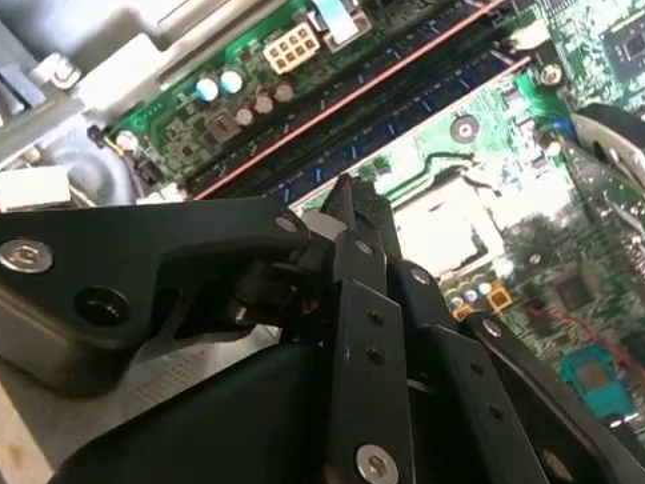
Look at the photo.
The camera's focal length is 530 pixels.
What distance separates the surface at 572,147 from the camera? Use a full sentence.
The camera depth at the surface at 572,147 is 0.201 m.
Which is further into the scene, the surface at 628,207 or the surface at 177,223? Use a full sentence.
Seen from the camera, of the surface at 628,207 and the surface at 177,223 the further one is the surface at 628,207.
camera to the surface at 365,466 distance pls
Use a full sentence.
The camera depth at the surface at 365,466 is 0.063 m.
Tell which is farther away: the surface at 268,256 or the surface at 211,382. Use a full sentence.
Between the surface at 211,382 and the surface at 268,256, the one that lies farther from the camera is the surface at 268,256.
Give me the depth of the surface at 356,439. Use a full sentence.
The z-distance from the camera to the surface at 356,439 is 0.065 m.
